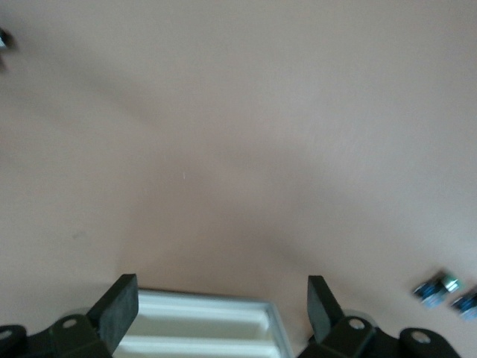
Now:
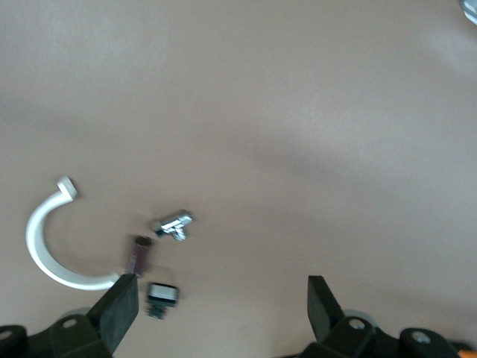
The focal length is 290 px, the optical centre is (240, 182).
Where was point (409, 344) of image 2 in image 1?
on the gripper
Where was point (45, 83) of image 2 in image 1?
out of view
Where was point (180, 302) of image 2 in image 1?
out of view
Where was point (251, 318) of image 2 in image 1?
[90, 223]
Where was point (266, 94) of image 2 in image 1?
out of view
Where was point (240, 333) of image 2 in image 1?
[72, 239]
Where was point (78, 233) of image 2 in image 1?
out of view
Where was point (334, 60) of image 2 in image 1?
out of view
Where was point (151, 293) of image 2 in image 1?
out of view
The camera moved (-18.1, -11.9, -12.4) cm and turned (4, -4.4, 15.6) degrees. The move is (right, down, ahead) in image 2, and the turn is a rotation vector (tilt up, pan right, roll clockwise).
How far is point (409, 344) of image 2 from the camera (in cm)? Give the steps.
In image 1: it moves with the camera, so can't triangulate
Depth ≈ 9.4 cm
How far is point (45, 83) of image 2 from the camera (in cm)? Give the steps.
In image 1: out of view, so can't triangulate
Depth ≈ 37.6 cm
